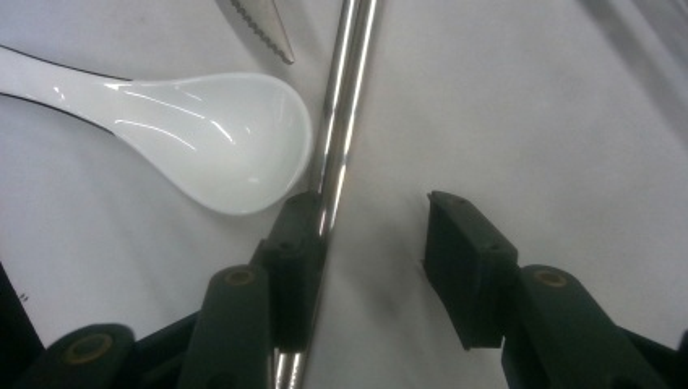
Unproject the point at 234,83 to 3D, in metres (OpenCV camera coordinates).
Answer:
(-0.033, -0.034, 0.106)

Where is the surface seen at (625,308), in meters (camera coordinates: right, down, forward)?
(0.088, 0.035, 0.108)

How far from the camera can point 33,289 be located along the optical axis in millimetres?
123

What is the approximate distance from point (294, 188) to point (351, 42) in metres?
0.053

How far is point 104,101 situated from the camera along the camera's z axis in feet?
0.363

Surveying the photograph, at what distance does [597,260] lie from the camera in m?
0.109

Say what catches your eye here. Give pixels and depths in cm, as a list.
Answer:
- glossy white ceramic spoon [219, 141]: 10.7 cm

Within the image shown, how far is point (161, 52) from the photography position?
0.403 feet

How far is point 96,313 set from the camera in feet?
0.398

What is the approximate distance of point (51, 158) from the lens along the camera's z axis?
125 millimetres

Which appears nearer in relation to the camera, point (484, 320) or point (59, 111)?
point (484, 320)

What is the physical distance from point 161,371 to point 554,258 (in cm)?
11.0

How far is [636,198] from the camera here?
0.358ft

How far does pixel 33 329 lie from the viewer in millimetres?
123

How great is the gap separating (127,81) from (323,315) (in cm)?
9.8

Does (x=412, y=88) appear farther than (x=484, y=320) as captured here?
Yes

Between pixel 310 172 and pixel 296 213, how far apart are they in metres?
0.025

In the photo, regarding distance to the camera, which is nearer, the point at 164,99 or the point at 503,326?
the point at 503,326
